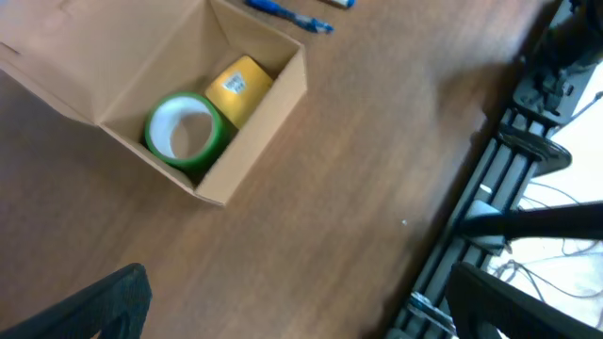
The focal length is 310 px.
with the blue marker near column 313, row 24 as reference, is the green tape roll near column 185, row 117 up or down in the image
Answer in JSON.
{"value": "down"}
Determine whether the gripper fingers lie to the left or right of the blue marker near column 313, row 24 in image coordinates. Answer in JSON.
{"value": "left"}
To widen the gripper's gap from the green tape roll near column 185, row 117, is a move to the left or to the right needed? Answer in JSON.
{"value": "right"}
